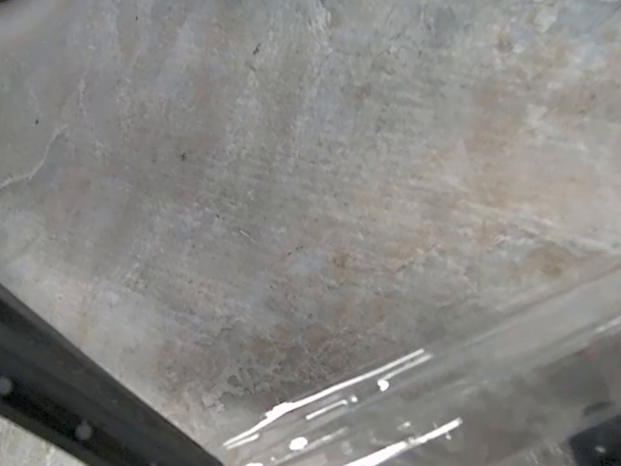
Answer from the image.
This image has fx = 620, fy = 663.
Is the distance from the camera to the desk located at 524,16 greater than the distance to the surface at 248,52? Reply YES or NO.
NO
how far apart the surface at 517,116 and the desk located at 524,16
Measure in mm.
30 mm
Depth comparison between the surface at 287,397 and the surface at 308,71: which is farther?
the surface at 308,71
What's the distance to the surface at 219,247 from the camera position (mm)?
235 mm
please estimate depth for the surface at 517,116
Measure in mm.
194 mm
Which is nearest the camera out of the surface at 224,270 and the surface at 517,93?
the surface at 517,93
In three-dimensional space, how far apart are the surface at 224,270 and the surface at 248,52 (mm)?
80 mm
